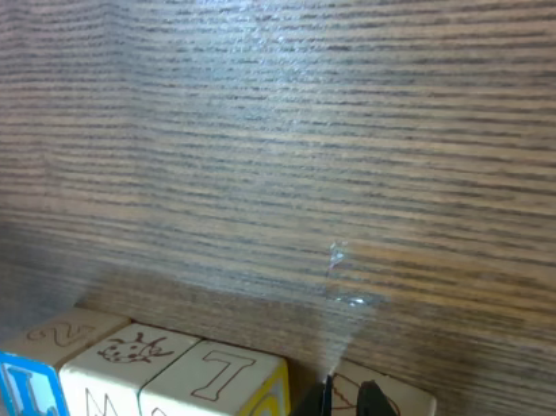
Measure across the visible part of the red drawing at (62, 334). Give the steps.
Physical span ≈ 2.0 cm
Edges: (27, 334), (88, 334)
Span in pixels = 88 − 27 = 61 px
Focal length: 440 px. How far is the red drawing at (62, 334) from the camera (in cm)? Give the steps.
Depth = focal length × physical span / span in pixels = 440 × 2.0 / 61 = 14.4 cm
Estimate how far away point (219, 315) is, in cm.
13.5
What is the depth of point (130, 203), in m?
0.134
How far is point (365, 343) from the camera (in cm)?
11.9
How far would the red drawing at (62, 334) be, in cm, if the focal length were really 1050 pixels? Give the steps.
Depth = focal length × physical span / span in pixels = 1050 × 2.0 / 61 = 34.4 cm
